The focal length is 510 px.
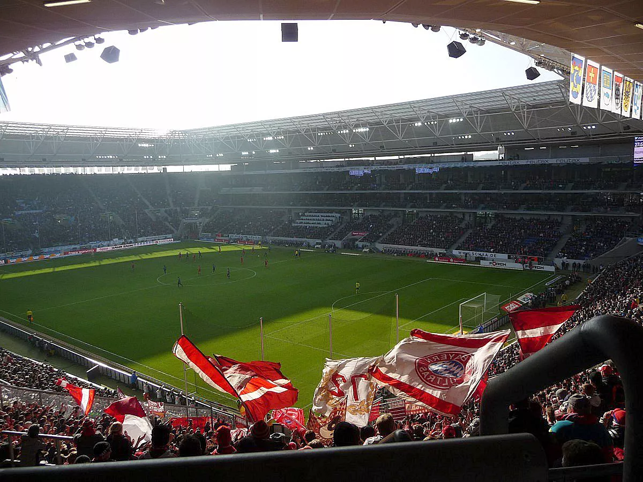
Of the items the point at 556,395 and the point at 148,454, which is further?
the point at 556,395

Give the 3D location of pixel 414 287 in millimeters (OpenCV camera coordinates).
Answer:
(7273, 3626, 39688)

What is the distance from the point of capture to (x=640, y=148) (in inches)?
1266

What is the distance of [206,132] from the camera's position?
73938 millimetres

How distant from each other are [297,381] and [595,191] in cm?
4458

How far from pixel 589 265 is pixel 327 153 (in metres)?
37.0

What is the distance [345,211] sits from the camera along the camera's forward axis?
74.1 metres

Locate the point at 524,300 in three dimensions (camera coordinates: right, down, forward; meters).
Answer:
(12.40, 3.65, 31.02)

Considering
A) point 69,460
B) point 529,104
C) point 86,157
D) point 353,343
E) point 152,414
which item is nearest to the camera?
point 69,460

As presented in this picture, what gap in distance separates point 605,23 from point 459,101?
41.9 meters

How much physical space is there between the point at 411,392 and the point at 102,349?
21752 millimetres

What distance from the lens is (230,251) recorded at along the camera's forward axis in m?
64.1

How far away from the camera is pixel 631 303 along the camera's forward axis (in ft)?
69.2

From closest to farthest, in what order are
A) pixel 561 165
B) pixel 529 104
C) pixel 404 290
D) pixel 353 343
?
1. pixel 353 343
2. pixel 404 290
3. pixel 529 104
4. pixel 561 165

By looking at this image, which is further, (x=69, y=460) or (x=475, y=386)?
(x=475, y=386)

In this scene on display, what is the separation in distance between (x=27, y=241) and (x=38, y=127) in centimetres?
1499

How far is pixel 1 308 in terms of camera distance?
120 feet

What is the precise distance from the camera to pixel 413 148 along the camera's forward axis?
63094 millimetres

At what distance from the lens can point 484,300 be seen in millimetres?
31094

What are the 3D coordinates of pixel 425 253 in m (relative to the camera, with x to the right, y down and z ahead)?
(11.45, 1.38, 55.75)

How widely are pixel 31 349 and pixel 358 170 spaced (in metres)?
50.7

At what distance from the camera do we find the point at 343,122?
59.5 m

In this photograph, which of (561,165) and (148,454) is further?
(561,165)
